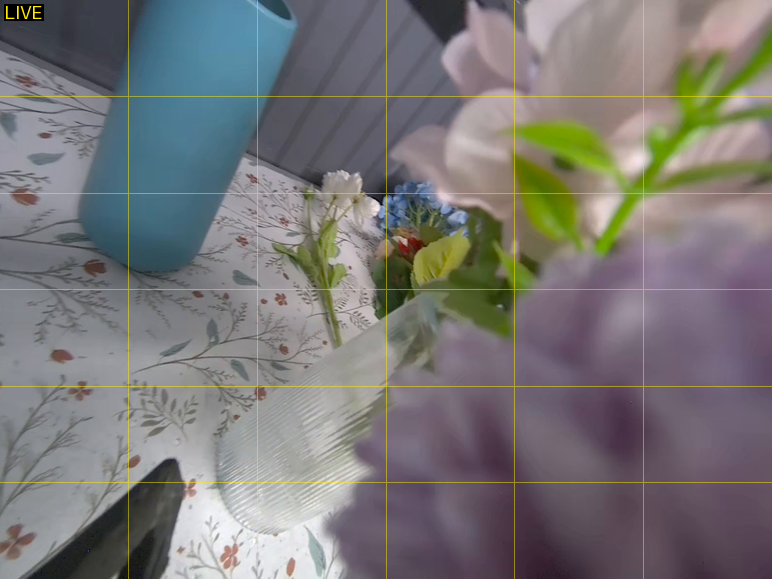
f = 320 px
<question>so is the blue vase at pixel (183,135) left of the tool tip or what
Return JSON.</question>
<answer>{"estimate": true}</answer>
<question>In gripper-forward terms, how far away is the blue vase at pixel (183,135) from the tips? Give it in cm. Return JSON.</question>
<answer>{"estimate_cm": 16.6}</answer>
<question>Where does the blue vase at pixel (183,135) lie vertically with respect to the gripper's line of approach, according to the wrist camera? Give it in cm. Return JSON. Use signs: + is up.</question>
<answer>{"up_cm": 7.8}</answer>
